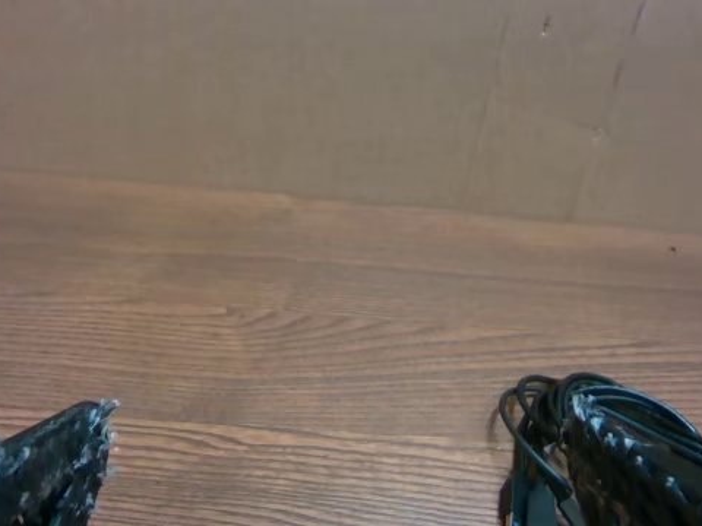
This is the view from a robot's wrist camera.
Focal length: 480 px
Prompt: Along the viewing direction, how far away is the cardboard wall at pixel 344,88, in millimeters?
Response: It's about 551 millimeters away.

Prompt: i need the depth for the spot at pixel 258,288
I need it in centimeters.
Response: 42.5 centimeters.

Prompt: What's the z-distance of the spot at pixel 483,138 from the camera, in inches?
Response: The spot at pixel 483,138 sits about 22.8 inches away.

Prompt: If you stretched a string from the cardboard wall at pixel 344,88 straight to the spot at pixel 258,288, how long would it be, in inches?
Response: My estimate is 10.6 inches.

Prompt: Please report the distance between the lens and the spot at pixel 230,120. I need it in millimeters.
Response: Roughly 566 millimeters.

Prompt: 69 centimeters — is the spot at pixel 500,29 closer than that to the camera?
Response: Yes.

